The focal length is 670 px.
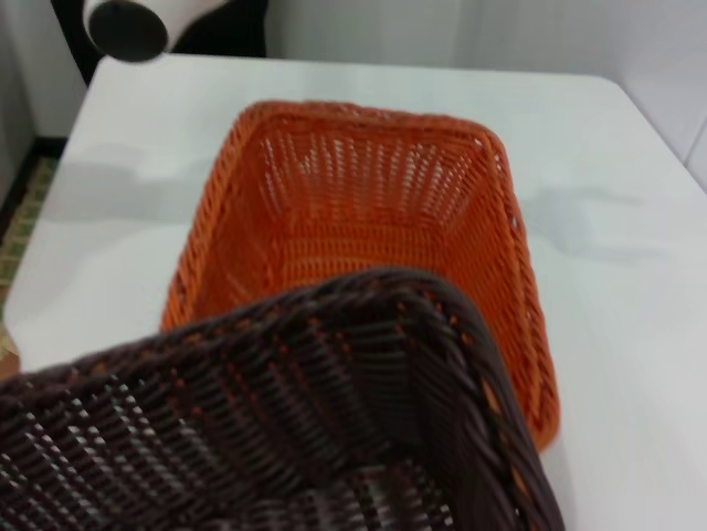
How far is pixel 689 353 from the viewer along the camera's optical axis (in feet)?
1.64

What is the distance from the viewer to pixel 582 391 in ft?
1.54

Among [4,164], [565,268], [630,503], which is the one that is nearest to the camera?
[630,503]

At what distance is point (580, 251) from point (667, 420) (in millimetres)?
182

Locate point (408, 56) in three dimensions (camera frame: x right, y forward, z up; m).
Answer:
(0.099, 1.410, 0.441)

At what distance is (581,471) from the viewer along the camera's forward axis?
1.377 ft

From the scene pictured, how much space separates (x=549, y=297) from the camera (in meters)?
0.54

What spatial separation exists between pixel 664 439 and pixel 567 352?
0.09 m

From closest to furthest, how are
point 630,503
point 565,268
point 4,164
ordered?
1. point 630,503
2. point 565,268
3. point 4,164

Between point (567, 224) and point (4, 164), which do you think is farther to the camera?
point (4, 164)

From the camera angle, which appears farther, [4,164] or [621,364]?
[4,164]

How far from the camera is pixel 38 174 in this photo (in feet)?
5.86

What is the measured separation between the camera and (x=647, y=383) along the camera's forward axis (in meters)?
0.47

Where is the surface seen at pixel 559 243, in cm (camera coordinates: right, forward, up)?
(17.6, 59.5, 2.0)

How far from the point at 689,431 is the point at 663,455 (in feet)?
0.10

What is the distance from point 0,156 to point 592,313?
154.7 centimetres

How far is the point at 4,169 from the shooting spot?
5.411ft

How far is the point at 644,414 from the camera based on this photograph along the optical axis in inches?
17.82

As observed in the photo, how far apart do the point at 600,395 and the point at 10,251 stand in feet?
5.02

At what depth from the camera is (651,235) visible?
0.62m

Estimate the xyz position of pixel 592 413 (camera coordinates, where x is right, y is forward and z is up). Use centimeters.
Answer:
(15.6, 45.4, -9.8)

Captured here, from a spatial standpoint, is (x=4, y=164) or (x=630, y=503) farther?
(x=4, y=164)

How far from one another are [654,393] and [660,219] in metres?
0.23
